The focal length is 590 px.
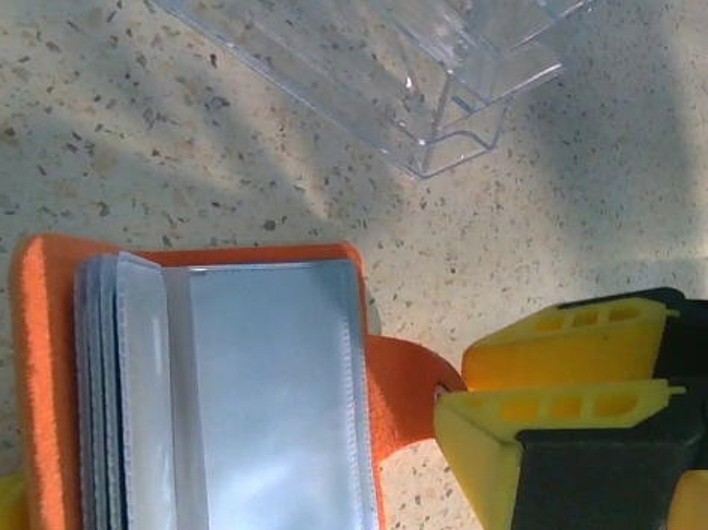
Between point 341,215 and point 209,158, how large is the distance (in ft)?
0.152

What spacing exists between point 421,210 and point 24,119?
0.409 ft

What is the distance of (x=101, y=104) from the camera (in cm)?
14.8

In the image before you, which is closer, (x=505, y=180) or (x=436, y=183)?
(x=436, y=183)

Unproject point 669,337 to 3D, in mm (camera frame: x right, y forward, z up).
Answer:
(90, 163, -21)

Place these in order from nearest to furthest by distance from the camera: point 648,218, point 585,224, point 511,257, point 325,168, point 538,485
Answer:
point 538,485
point 325,168
point 511,257
point 585,224
point 648,218

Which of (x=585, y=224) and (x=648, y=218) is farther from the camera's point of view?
(x=648, y=218)

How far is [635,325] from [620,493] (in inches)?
2.29

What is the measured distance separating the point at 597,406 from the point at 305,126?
116mm

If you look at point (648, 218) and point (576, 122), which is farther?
point (648, 218)

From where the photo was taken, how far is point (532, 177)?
0.251m

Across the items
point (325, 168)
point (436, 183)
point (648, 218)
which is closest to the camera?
point (325, 168)

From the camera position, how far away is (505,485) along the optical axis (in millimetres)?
136

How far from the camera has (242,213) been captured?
0.555 ft

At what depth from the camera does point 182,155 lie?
16.0cm

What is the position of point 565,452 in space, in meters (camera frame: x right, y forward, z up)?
(0.047, 0.126, -0.041)

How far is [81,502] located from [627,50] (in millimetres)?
322

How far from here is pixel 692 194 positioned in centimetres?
34.2

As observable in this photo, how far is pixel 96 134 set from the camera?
14.7cm

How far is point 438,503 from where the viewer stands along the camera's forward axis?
207 millimetres

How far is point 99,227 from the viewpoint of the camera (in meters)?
0.146

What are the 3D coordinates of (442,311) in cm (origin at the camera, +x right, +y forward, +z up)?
(3.3, 21.4, -1.7)

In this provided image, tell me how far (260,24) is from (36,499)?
14.3 cm
